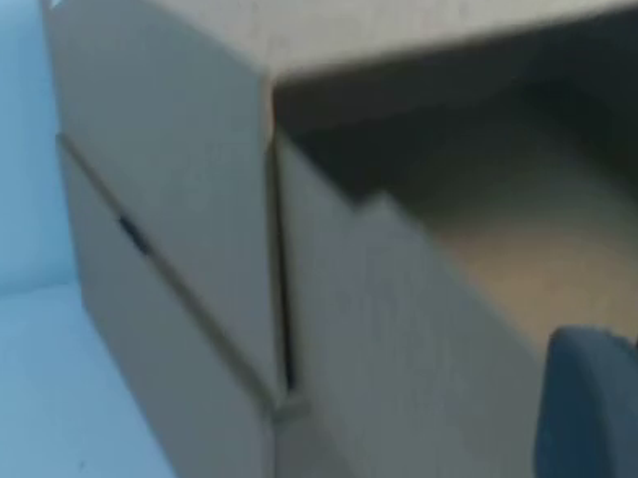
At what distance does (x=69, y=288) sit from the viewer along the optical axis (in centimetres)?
77.0

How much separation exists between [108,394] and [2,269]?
154 millimetres

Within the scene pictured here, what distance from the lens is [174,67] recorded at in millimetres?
383

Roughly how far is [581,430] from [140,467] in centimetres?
51.0

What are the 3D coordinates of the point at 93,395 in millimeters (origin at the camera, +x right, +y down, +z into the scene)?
(-148, 103, 648)

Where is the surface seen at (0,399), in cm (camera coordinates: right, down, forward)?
(-21.0, 10.6, 64.9)

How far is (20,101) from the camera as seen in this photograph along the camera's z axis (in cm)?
66.9

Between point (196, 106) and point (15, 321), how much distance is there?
41.9cm

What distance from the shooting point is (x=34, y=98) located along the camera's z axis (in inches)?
26.43

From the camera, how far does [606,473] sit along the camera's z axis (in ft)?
0.296

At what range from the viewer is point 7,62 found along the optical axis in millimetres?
651

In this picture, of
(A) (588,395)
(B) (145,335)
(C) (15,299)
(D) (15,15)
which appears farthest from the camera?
(C) (15,299)

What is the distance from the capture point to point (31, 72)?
66.0cm

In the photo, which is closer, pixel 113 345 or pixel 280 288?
pixel 280 288

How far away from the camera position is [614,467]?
0.089 m

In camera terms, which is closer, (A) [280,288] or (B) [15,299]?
(A) [280,288]

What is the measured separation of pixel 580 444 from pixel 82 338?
63.7cm
